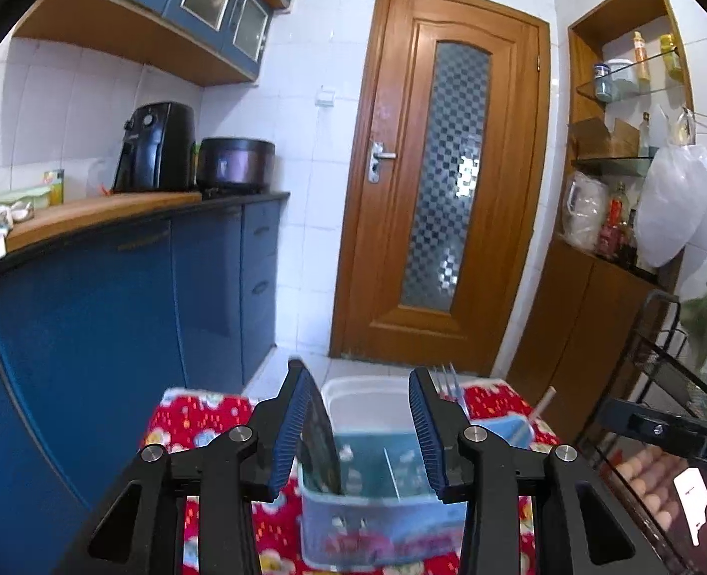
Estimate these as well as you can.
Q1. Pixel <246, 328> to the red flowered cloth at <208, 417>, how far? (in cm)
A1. 83.5 centimeters

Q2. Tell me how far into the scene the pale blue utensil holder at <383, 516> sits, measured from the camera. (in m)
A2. 0.156 meters

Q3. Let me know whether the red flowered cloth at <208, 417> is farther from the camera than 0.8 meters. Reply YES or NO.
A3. NO

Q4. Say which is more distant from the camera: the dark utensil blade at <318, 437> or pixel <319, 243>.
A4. Pixel <319, 243>

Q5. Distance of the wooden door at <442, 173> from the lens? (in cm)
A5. 124.4 centimeters

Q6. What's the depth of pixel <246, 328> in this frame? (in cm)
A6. 115.7 centimeters

